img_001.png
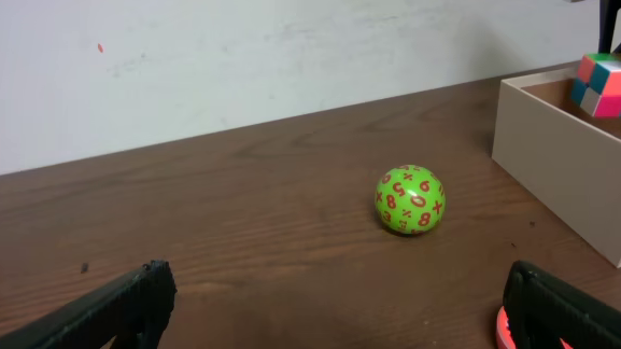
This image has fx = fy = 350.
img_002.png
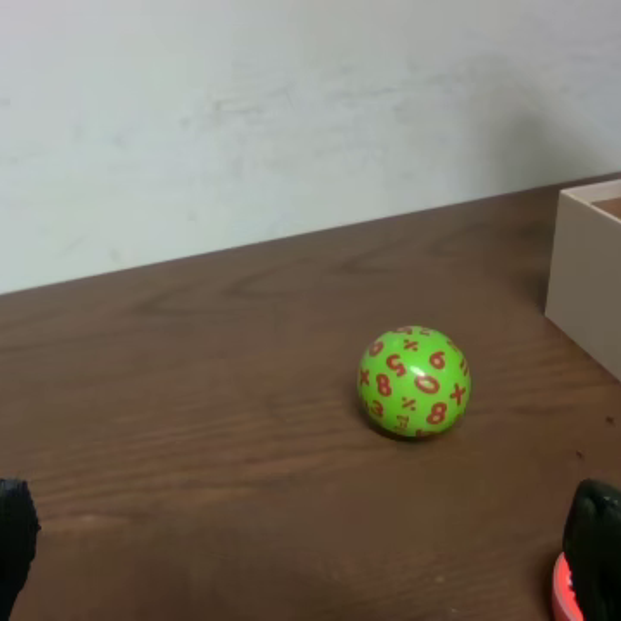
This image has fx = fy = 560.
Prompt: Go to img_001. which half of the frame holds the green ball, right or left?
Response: Right.

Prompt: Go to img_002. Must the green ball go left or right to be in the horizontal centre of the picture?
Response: Left.

